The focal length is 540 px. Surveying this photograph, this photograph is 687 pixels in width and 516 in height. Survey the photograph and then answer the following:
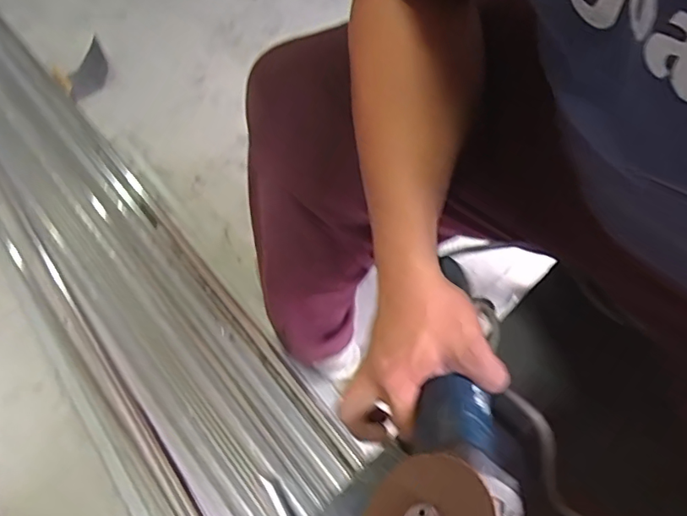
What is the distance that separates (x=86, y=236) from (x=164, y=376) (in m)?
0.530

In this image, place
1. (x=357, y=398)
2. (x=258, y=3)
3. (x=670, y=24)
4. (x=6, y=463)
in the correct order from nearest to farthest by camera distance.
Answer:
(x=670, y=24) → (x=357, y=398) → (x=6, y=463) → (x=258, y=3)

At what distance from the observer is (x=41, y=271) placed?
1.189m

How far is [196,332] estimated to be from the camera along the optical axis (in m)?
0.960

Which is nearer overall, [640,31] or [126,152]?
[640,31]

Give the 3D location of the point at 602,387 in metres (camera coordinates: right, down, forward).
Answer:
(0.221, 0.111, 0.465)

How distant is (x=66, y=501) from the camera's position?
33.43 inches

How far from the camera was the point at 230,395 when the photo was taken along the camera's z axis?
35.34 inches

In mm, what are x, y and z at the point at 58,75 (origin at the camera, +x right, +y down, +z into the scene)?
(-700, -447, 1291)

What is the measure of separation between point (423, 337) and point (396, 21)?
24.1 cm

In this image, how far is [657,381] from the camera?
0.448m

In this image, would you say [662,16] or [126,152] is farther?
[126,152]

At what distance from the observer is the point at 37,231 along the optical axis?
116.4cm

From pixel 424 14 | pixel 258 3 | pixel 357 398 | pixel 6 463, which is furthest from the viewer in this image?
pixel 258 3

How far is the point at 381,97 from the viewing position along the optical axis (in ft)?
1.355

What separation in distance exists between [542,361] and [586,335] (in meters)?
0.044

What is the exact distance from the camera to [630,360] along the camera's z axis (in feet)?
1.518

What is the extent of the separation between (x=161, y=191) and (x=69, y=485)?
2.067 ft

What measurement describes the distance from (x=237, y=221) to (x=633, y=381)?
2.773 feet

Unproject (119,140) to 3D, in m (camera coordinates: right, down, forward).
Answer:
(-0.556, -0.290, 1.309)

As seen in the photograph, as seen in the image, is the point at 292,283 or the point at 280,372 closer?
the point at 292,283

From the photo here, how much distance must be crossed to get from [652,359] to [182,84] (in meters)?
1.290

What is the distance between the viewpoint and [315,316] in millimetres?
800
